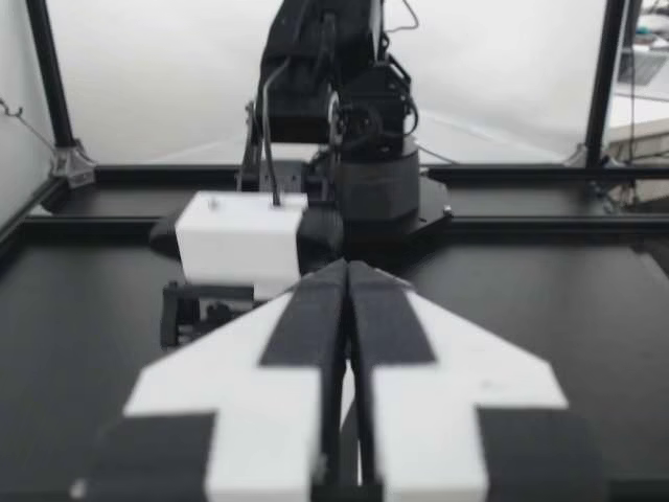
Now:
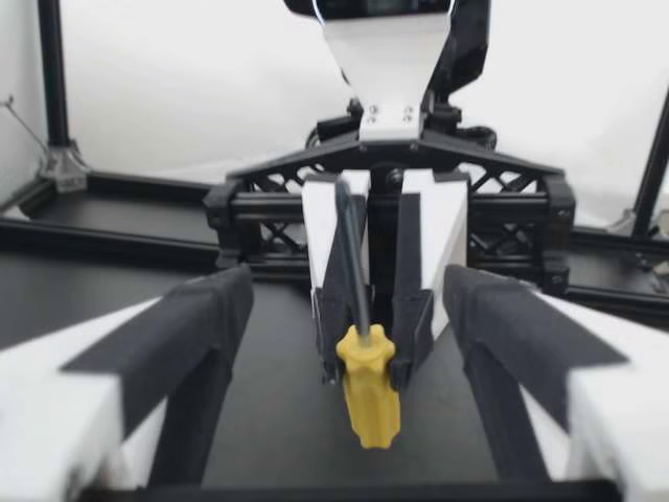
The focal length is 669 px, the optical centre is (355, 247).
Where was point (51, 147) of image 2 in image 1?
[59, 149]
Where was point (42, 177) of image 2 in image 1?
[54, 176]
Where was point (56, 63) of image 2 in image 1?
[54, 72]
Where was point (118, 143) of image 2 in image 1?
[117, 137]
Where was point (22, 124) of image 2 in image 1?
[32, 131]
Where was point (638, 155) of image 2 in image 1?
[586, 93]
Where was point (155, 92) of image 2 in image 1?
[144, 87]
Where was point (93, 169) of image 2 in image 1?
[99, 163]
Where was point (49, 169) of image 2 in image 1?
[60, 169]
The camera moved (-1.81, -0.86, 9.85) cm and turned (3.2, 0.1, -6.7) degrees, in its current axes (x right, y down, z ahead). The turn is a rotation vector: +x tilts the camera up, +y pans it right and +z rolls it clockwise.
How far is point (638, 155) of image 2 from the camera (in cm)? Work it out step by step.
Match in image 1: (586, 93)
Lens distortion: small
Corrected for the turn = (586, 93) rotated by (-3.2, -0.1, 6.7) degrees = (596, 159)
Shift in x = 596 − 638 = -42 px
Pixels from centre = 596 − 355 = 241 px
Depth = (focal length × move right − pixels from centre × move ahead) ÷ shift = (669 × (-1.81) − 241 × 9.85) ÷ (-42) = (-1210.89 − 2373.85) ÷ (-42) = -3584.74 ÷ (-42) = 85.4 cm
